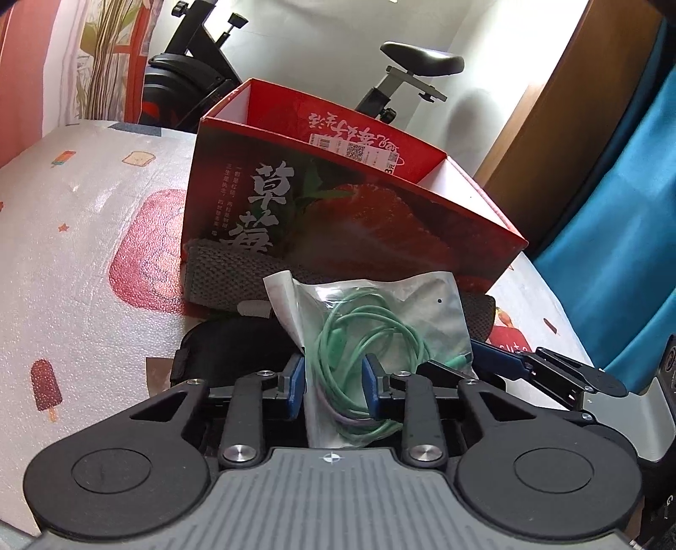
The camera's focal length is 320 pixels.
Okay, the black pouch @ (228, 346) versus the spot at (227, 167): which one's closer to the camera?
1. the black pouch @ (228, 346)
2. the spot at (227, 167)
1.

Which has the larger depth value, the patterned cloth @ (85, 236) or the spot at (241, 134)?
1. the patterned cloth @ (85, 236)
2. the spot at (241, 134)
1.

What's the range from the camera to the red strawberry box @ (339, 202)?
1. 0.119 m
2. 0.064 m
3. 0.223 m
3.

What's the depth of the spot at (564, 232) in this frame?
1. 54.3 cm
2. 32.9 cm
1.

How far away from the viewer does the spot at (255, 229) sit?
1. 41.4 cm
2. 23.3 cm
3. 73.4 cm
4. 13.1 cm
2.

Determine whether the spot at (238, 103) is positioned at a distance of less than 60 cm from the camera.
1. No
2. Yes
2.

